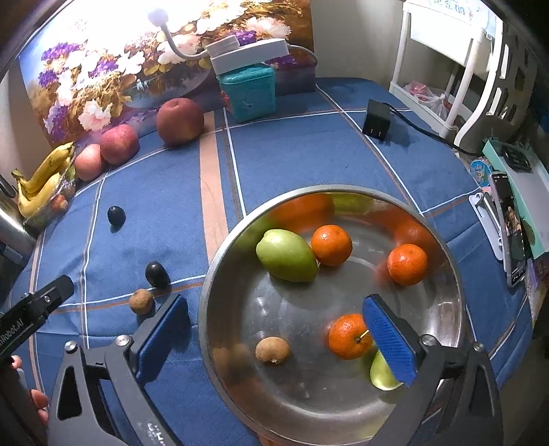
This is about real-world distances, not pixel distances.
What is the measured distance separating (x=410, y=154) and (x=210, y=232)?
300mm

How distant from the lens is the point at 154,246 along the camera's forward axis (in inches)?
8.16

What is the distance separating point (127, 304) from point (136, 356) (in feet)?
0.532

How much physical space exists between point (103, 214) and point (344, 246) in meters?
0.324

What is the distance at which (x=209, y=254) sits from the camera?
0.200m

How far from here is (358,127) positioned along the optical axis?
0.930 feet

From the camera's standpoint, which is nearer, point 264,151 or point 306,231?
point 306,231

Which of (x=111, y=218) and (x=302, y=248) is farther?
(x=111, y=218)

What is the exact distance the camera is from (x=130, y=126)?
10.66 inches

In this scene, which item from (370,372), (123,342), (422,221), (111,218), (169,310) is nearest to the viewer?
(123,342)

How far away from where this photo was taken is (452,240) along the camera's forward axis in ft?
0.613

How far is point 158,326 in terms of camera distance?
0.257 ft

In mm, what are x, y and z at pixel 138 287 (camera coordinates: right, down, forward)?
(-144, 55, 187)

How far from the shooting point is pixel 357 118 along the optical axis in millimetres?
294

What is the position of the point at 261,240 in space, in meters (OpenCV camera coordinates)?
(-0.010, 0.004, 0.173)

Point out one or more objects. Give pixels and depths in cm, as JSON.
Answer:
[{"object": "bowl", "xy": [220, 274], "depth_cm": 16.1}]

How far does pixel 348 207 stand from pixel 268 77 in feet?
0.733

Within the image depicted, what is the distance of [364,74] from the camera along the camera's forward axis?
38.5cm
